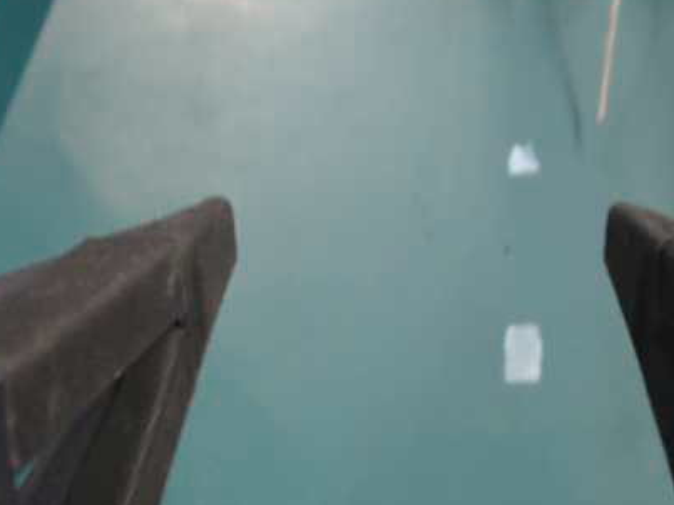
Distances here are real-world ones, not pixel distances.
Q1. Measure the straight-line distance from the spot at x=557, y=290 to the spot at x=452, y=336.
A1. 0.036 m

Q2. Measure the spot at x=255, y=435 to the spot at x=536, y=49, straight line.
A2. 0.172 m

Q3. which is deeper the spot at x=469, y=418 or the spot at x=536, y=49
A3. The spot at x=536, y=49

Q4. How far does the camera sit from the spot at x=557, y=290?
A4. 0.315 m

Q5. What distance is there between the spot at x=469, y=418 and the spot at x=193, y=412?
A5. 0.075 m

